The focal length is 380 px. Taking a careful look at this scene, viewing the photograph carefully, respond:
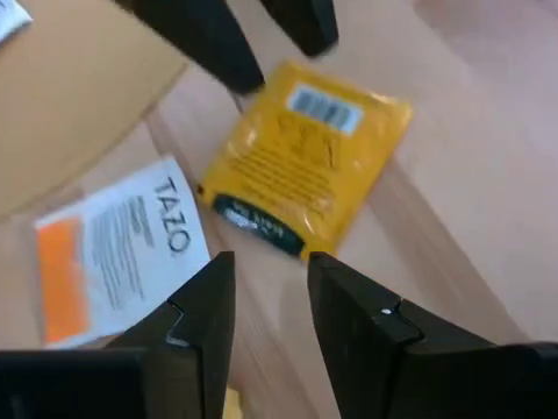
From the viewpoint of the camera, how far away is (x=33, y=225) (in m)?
0.178

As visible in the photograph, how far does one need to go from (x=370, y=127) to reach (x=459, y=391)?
120mm

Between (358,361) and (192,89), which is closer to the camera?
(358,361)

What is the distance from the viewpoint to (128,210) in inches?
6.56

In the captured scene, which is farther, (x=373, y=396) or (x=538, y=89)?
(x=538, y=89)

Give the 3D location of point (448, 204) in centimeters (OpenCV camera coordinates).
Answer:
(6.1, -0.2, 14.4)

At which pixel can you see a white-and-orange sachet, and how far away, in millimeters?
(116, 262), 160 millimeters

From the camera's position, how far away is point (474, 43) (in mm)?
159

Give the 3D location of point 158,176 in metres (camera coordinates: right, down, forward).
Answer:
(-0.055, -0.015, 0.169)

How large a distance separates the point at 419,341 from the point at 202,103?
148 mm

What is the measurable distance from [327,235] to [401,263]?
0.028 metres

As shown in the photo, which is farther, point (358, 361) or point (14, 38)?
point (14, 38)

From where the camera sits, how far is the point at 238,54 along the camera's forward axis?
0.084m

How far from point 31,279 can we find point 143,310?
0.065 meters

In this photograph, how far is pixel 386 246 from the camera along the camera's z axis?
145mm

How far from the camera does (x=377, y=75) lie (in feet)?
0.538

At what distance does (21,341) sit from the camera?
0.534 ft

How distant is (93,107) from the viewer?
19.0cm

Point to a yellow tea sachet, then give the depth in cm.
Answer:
[309, 169], 15.3 cm
